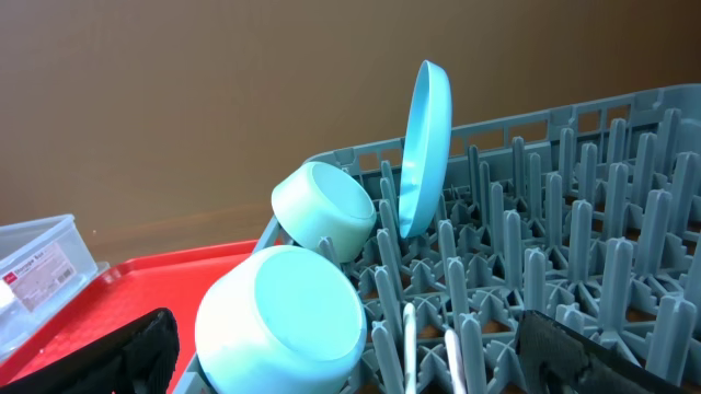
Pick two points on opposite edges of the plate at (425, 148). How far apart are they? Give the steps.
Real span ≈ 15.5 cm
Edge pixels: (414, 236), (437, 66)
Span in the image = √((437 - 414)² + (236 - 66)²) = 172 px
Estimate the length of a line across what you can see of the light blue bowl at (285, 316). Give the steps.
Real span ≈ 11.0 cm
Edge pixels: (196, 319), (365, 319)
Span in the image = 365 - 196 = 169 px
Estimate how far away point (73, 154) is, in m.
0.66
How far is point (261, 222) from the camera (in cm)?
58.1
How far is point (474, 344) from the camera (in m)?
0.20
